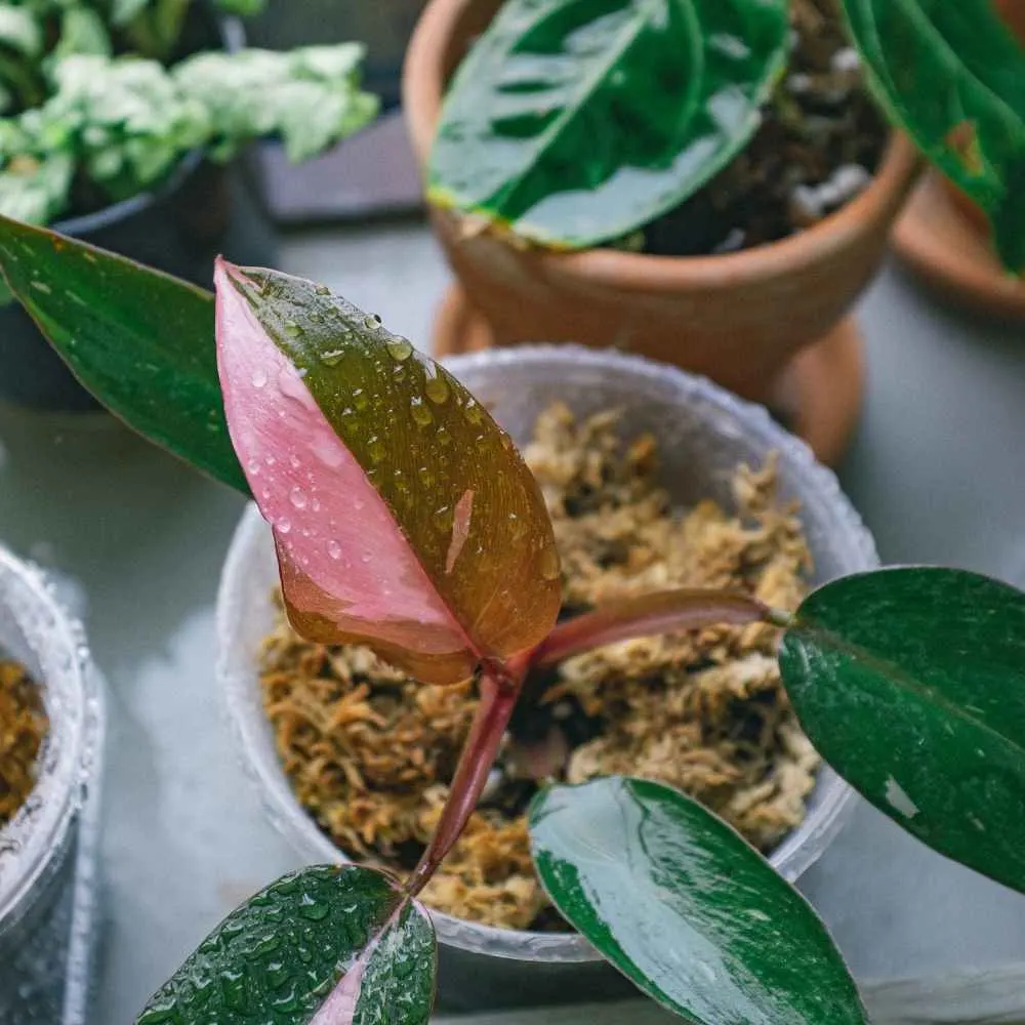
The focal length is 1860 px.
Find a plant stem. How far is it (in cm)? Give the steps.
Position in the image: (654, 619)
Edges: (537, 646), (785, 613)
Span in the image = √((785 − 537)² + (646 − 613)²) = 250 px
Real span ≈ 4.1 cm
Depth = focal length × real span / span in the image = 1860 × 4.1 / 250 = 30.5 cm
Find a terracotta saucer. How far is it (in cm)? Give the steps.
Position in the image: (790, 401)
Edges: (437, 324), (861, 398)
Span in the image = √((861 − 437)² + (398 − 324)²) = 430 px
Real span ≈ 9.6 cm
Depth = focal length × real span / span in the image = 1860 × 9.6 / 430 = 41.5 cm
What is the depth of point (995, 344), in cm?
43.8
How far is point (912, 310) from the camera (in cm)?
44.5
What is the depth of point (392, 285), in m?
0.448
